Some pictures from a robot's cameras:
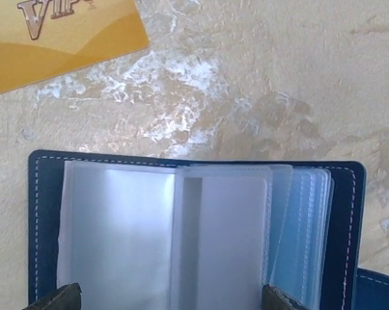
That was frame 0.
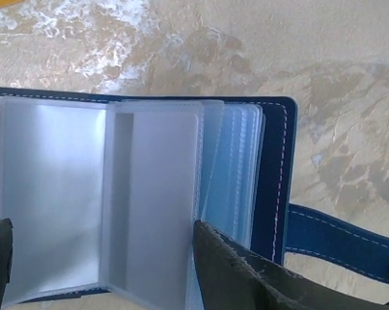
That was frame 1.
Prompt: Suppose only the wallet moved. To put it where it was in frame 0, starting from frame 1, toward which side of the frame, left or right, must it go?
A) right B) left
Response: A)

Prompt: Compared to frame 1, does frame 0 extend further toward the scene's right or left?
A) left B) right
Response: A)

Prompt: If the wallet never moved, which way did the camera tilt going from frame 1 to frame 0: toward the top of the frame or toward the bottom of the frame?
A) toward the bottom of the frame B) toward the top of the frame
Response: B)

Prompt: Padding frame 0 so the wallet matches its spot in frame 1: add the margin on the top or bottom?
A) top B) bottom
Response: B)

